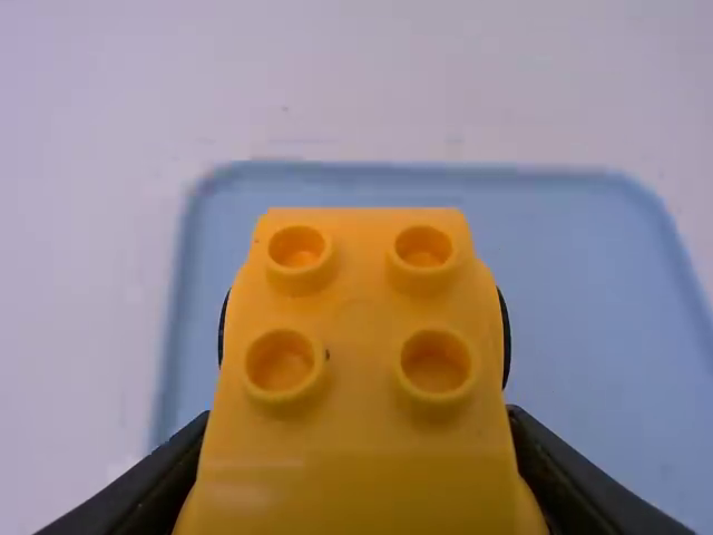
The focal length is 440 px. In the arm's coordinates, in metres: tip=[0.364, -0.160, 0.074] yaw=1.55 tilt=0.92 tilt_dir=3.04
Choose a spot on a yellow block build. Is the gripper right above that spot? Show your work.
Yellow block build: at (353, 375)
Where the gripper would land: (361, 432)
Error right in the image: about -0.004 m
Error up in the image: about 0.005 m
Image right, in the arm's axes = (cos(yaw), sin(yaw)) = (cos(1.55), sin(1.55)) = (0.021, 1.000)
Image up, in the arm's axes = (-sin(yaw), cos(yaw)) = (-1.000, 0.021)
Move = error right * image right + error up * image up = -0.004 * (0.021, 1.000) + 0.005 * (-1.000, 0.021) = (-0.005, -0.004) m
Goal = tip + move = (0.364, -0.160) + (-0.005, -0.004) = (0.359, -0.164) m
Length of the move = sqrt((-0.005)^2 + (-0.004)^2) = 0.006 m
Lined up (within 0.02 m)? 0.006 < 0.02, so yes
